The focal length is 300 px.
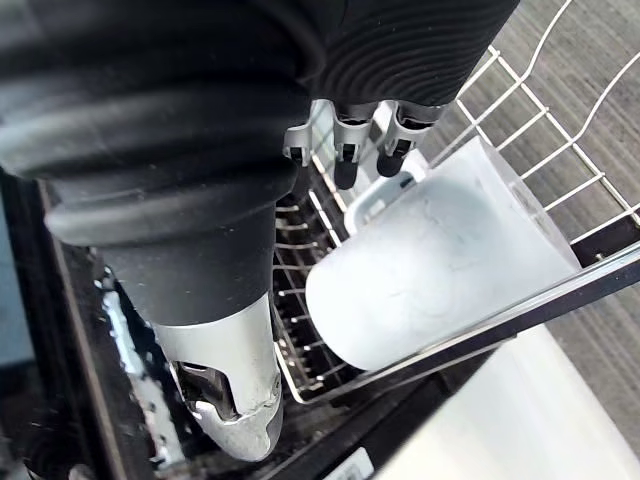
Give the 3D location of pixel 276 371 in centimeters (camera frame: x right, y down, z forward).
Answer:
(-0.9, 3.3, 8.2)

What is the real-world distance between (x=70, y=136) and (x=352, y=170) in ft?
0.529

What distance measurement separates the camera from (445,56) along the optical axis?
0.068 meters

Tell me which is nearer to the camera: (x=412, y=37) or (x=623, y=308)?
(x=412, y=37)

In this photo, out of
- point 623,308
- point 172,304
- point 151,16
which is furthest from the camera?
point 623,308

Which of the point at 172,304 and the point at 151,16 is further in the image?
the point at 172,304

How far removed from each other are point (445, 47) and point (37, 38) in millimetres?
71

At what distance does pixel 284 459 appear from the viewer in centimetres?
17.9

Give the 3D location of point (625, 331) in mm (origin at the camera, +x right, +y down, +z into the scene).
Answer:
(488, 125, 459)

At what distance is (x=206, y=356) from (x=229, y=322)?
1.0 centimetres

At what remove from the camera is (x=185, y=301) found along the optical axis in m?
0.059

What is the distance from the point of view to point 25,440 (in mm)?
113

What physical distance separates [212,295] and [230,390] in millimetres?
27

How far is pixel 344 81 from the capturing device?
0.074m

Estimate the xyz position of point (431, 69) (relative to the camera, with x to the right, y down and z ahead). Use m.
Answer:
(0.029, -0.044, 0.073)

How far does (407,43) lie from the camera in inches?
2.47

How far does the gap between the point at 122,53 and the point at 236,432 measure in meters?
0.082

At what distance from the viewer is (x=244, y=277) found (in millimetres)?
61

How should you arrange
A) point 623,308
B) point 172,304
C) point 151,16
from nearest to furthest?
point 151,16, point 172,304, point 623,308

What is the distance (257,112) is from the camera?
0.047 m

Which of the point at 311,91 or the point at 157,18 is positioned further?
the point at 311,91

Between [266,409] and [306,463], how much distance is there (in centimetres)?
13.4

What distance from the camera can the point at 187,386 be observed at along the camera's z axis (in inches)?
2.83
